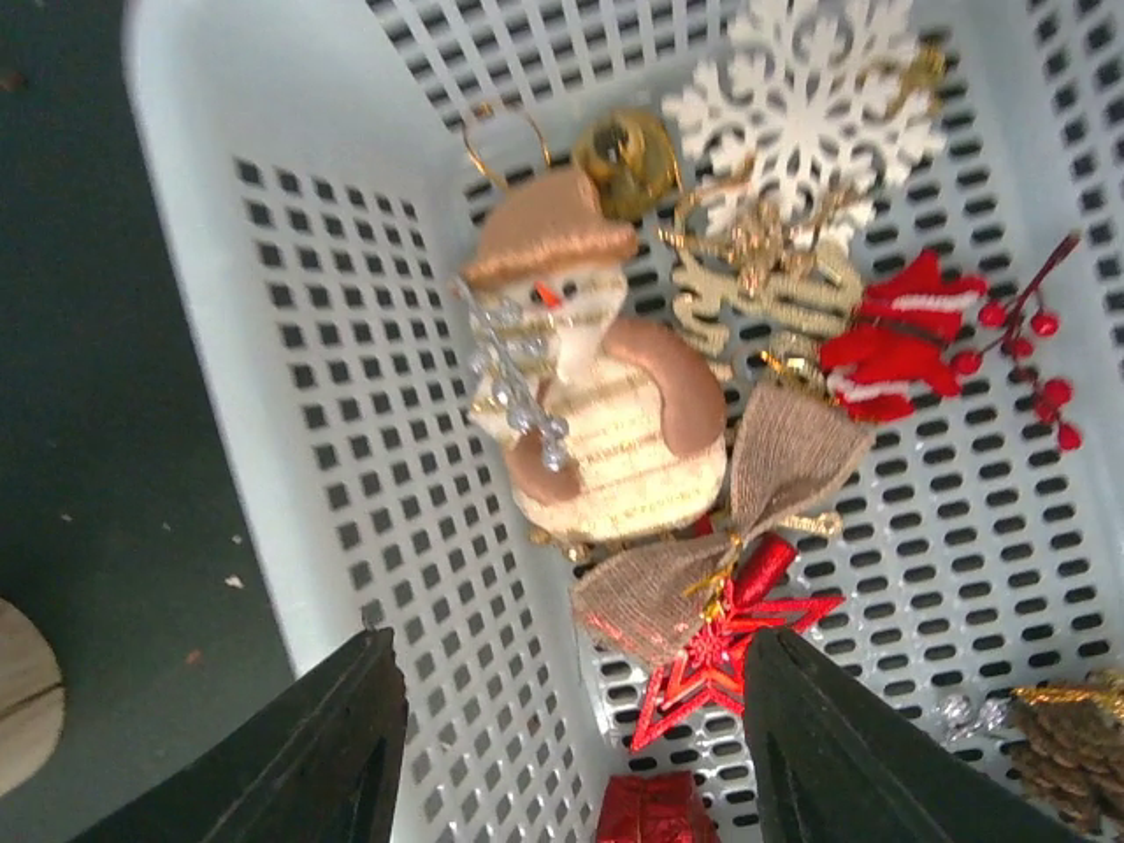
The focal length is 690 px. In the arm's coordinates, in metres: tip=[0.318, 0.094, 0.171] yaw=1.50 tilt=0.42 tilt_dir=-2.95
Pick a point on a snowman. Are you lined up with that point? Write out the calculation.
Snowman: pixel (606, 422)
Spot straight below the gripper: (619, 503)
Gap right in the image ≈ -0.004 m
Gap up in the image ≈ 0.028 m
Image right, in the arm's axes = (cos(yaw), sin(yaw)) = (cos(1.50), sin(1.50)) = (0.071, 0.997)
Image up, in the arm's axes = (-sin(yaw), cos(yaw)) = (-0.997, 0.071)
Move = gap right · image right + gap up · image up = -0.004 · (0.071, 0.997) + 0.028 · (-0.997, 0.071) = (-0.028, -0.002) m
New position = tip + move = (0.318, 0.094) + (-0.028, -0.002) = (0.290, 0.092) m
Distance to move = √((-0.028)² + (-0.002)²) = 0.028 m
Lined up (within 0.02 m)? 0.028 ≥ 0.02, so no
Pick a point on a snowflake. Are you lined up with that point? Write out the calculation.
Snowflake: pixel (810, 97)
Spot straight below the gripper: (619, 503)
Gap right in the image ≈ 0.059 m
Gap up in the image ≈ 0.128 m
Image right, in the arm's axes = (cos(yaw), sin(yaw)) = (cos(1.50), sin(1.50)) = (0.071, 0.997)
Image up, in the arm's axes = (-sin(yaw), cos(yaw)) = (-0.997, 0.071)
Move = gap right · image right + gap up · image up = 0.059 · (0.071, 0.997) + 0.128 · (-0.997, 0.071) = (-0.123, 0.068) m
New position = tip + move = (0.318, 0.094) + (-0.123, 0.068) = (0.195, 0.162) m
Distance to move = √((-0.123)² + 0.068²) = 0.141 m
Lined up (within 0.02 m)? 0.141 ≥ 0.02, so no
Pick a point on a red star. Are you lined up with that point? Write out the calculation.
Red star: pixel (705, 675)
Spot straight below the gripper: (619, 503)
Gap right in the image ≈ 0.029 m
Gap up in the image ≈ -0.061 m
Image right, in the arm's axes = (cos(yaw), sin(yaw)) = (cos(1.50), sin(1.50)) = (0.071, 0.997)
Image up, in the arm's axes = (-sin(yaw), cos(yaw)) = (-0.997, 0.071)
Move = gap right · image right + gap up · image up = 0.029 · (0.071, 0.997) + (-0.061) · (-0.997, 0.071) = (0.063, 0.025) m
New position = tip + move = (0.318, 0.094) + (0.063, 0.025) = (0.381, 0.119) m
Distance to move = √(0.063² + 0.025²) = 0.068 m
Lined up (within 0.02 m)? 0.068 ≥ 0.02, so no
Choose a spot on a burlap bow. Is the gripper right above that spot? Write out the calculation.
Burlap bow: pixel (798, 448)
Spot straight below the gripper: (619, 503)
Gap right in the image ≈ 0.058 m
Gap up in the image ≈ 0.019 m
Image right, in the arm's axes = (cos(yaw), sin(yaw)) = (cos(1.50), sin(1.50)) = (0.071, 0.997)
Image up, in the arm's axes = (-sin(yaw), cos(yaw)) = (-0.997, 0.071)
Move = gap right · image right + gap up · image up = 0.058 · (0.071, 0.997) + 0.019 · (-0.997, 0.071) = (-0.015, 0.059) m
New position = tip + move = (0.318, 0.094) + (-0.015, 0.059) = (0.303, 0.153) m
Distance to move = √((-0.015)² + 0.059²) = 0.061 m
Lined up (within 0.02 m)? 0.061 ≥ 0.02, so no
